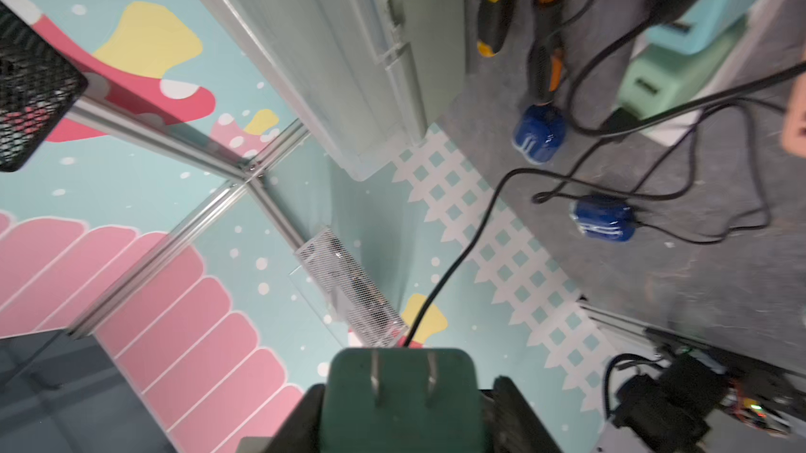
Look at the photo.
The gripper, to aim squarely at the yellow-handled screwdriver at (497, 5), must move in the image up.
Relative to the end effector, the green adapter at (665, 76) falls on the right.
The left-right offset of the yellow-handled screwdriver at (497, 5) with respect to the end effector is 7.7 cm to the right.
